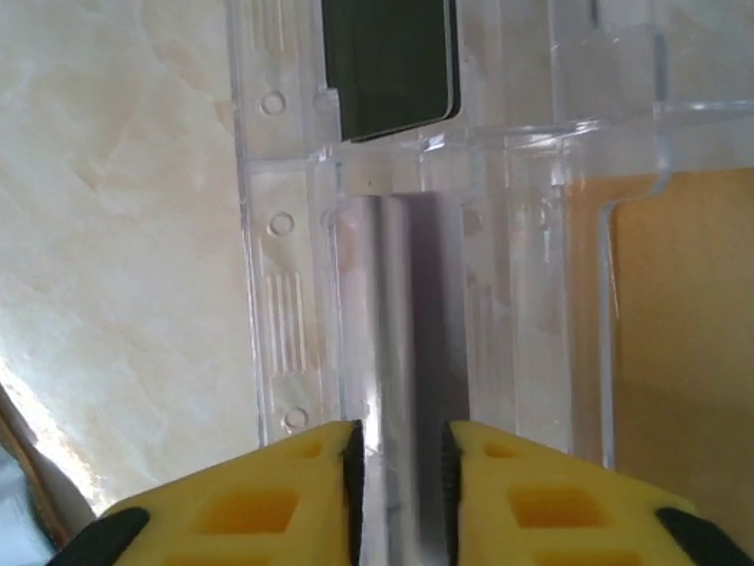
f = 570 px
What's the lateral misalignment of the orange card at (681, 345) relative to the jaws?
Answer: right 4.7 cm
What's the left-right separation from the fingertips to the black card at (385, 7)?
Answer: left 0.4 cm
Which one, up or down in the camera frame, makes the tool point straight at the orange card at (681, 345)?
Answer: up
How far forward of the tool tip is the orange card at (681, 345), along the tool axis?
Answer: 0.9 cm
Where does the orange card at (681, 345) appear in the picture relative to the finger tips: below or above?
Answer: above
